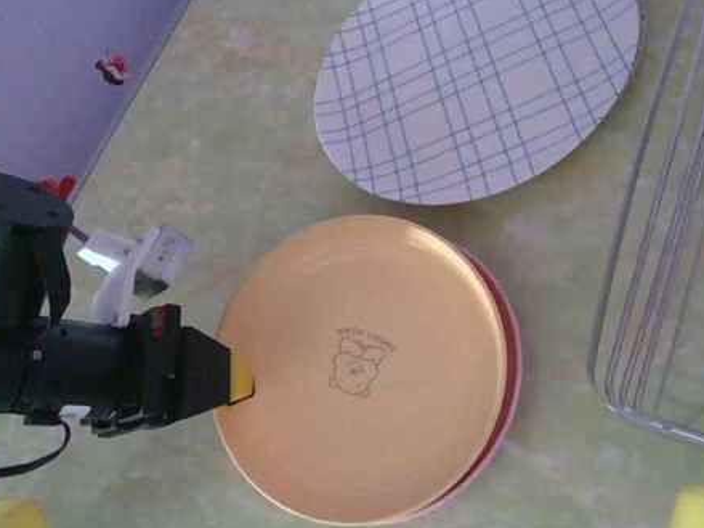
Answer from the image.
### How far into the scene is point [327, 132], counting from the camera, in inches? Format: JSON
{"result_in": 20.4}

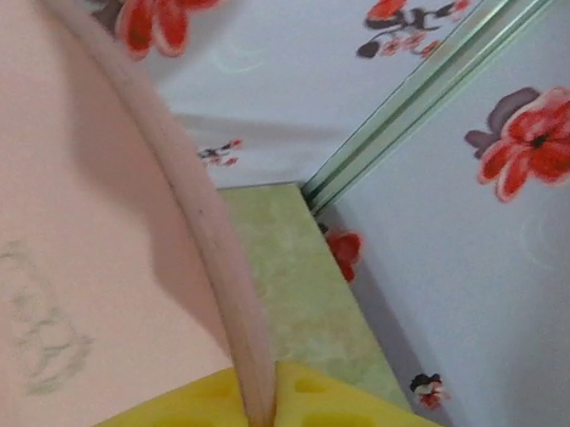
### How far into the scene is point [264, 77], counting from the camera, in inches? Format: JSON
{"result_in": 14.1}

